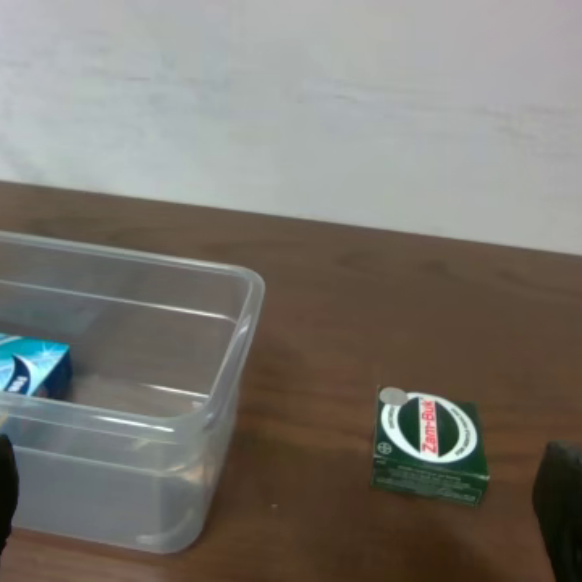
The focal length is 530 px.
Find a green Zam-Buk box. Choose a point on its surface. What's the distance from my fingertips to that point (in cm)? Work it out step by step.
Where the fingertips would meet: at (273, 481), depth ~ 9.5 cm
Green Zam-Buk box: at (429, 451), depth ~ 29.1 cm
Ahead = object depth - fingertip depth = 29.1 - 9.5 = 19.6 cm
Right of the fingertips ~ 8.6 cm
Down from the fingertips ~ 5.6 cm
Distance = sqrt(ahead**2 + right**2 + down**2) = sqrt(19.6**2 + 8.6**2 + 5.6**2) = 22.1 cm
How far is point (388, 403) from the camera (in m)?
0.32
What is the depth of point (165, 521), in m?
0.24
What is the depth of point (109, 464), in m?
0.21
